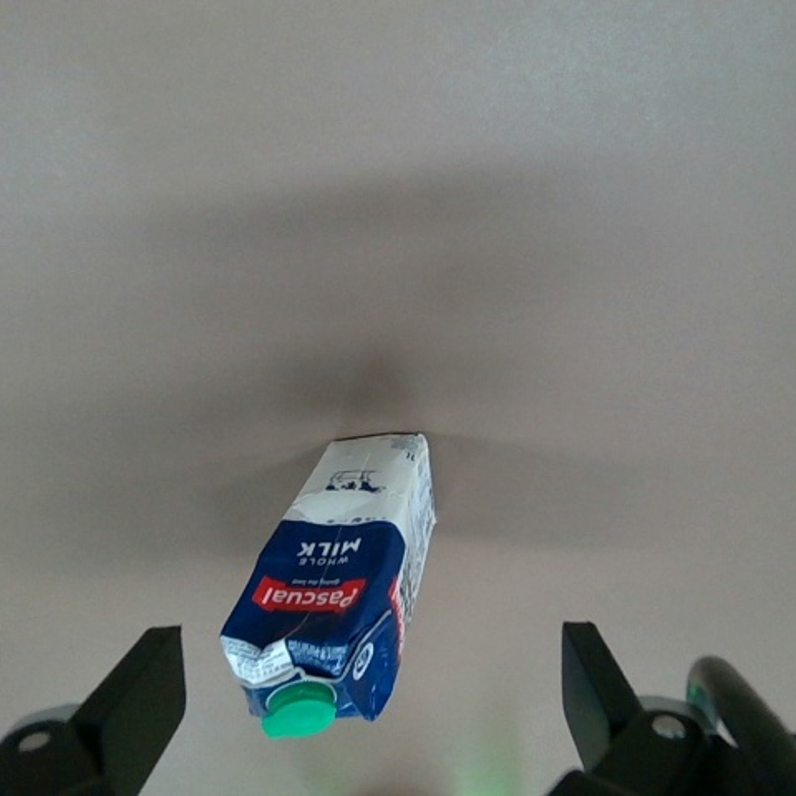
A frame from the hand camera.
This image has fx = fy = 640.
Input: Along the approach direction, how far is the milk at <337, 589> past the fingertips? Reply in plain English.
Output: Something like 15.3cm.
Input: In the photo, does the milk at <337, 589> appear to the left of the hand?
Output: yes
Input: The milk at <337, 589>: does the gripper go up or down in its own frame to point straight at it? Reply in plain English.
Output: You'd move down.
